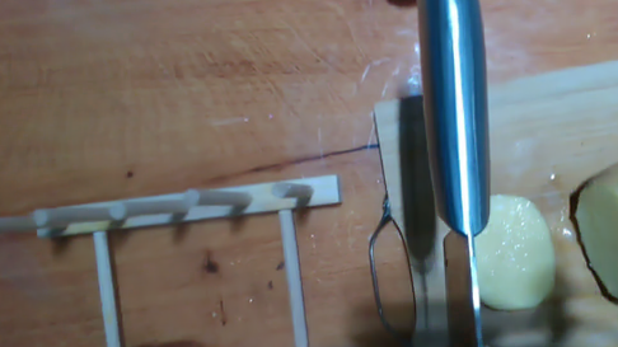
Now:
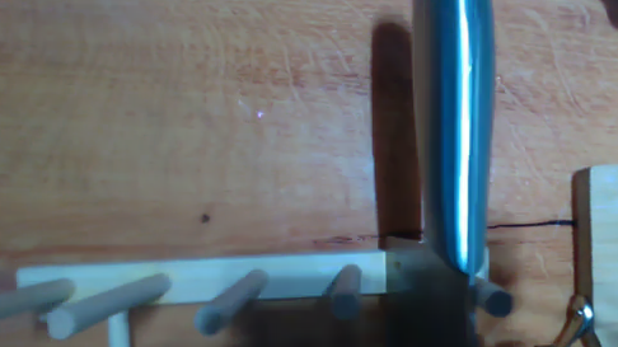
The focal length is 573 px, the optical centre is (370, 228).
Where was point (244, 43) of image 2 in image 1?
[141, 54]
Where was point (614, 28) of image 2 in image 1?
[390, 4]
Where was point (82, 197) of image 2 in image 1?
[51, 171]
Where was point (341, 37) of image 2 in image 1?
[203, 40]
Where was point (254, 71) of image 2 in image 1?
[150, 72]
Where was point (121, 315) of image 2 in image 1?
[85, 245]
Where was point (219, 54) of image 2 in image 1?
[125, 64]
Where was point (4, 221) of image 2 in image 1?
[6, 193]
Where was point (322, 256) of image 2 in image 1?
[208, 189]
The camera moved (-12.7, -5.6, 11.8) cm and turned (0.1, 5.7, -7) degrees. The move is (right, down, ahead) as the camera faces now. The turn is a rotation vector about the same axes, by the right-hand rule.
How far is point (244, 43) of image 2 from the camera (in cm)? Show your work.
Same point in image 1: (141, 54)
Lens distortion: small
Without the rotation = (141, 54) rotated by (-0.1, -5.7, 7) degrees = (97, 16)
Shift in x = 97 - 244 = -147 px
Pixels from centre = 97 - 370 = -273 px
Depth = (focal length * move right - pixels from centre * move ahead) / shift = (573 * (-12.7) - (-273) * 11.8) / (-147) = (-7277.1 - (-3221.4)) / (-147) = -4055.7 / (-147) = 27.6 cm
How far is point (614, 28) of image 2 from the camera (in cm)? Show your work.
Same point in image 1: (390, 4)
Lens distortion: small
Without the rotation = (390, 4) rotated by (-0.1, -5.7, 7) degrees = (360, 6)
Shift in x = 360 - 614 = -254 px
Pixels from centre = 360 - 370 = -10 px
Depth = (focal length * move right - pixels from centre * move ahead) / shift = (573 * (-12.7) - (-10) * 11.8) / (-254) = (-7277.1 - (-118)) / (-254) = -7159.1 / (-254) = 28.2 cm
